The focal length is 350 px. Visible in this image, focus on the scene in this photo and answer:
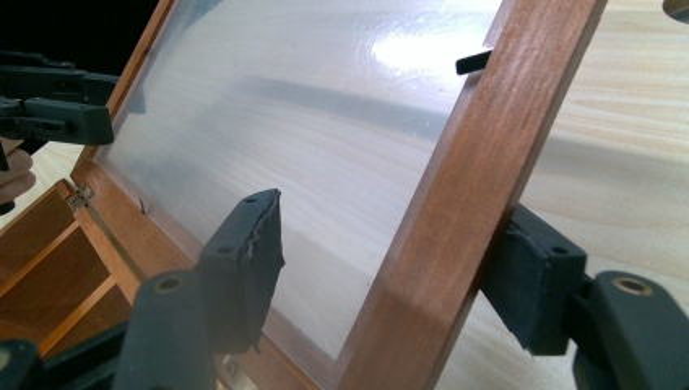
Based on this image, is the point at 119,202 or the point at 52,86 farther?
the point at 52,86

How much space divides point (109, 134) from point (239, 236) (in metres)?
0.186

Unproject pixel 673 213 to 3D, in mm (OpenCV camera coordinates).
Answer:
(125, 7, 133)

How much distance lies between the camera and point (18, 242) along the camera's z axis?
0.691 ft

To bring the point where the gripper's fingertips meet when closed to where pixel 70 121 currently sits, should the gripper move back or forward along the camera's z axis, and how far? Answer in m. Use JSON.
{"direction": "forward", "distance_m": 0.085}

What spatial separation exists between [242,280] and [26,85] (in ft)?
0.878

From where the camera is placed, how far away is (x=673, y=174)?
5.58 inches

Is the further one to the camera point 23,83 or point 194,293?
point 23,83

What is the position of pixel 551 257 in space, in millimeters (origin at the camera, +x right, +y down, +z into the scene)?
(37, 11, 63)

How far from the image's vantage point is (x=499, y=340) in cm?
12.9

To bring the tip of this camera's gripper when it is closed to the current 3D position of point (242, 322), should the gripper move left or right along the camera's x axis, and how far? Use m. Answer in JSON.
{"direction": "left", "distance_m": 0.029}

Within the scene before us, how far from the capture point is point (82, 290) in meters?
0.188

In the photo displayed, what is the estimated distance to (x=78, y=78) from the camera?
245 millimetres

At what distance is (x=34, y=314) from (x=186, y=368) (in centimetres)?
18.9

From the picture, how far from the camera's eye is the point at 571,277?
0.065 metres

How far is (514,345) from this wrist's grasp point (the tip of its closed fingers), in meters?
0.072

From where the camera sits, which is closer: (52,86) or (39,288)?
(39,288)

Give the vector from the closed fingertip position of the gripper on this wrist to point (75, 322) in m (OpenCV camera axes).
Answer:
(-0.102, 0.038, 0.009)

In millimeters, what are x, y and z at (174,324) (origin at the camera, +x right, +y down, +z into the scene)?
(-27, 20, 55)

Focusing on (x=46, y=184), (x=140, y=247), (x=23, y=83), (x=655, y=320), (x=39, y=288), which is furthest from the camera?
(x=46, y=184)

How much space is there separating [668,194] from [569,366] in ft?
0.265

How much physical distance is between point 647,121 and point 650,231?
0.195ft

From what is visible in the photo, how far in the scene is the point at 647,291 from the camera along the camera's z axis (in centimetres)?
6.0

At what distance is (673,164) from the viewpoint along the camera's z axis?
14.4cm

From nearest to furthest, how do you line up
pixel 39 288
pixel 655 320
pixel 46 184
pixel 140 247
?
pixel 655 320, pixel 140 247, pixel 39 288, pixel 46 184

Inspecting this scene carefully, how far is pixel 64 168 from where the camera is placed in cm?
36.9

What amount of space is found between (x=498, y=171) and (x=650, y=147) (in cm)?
13.3
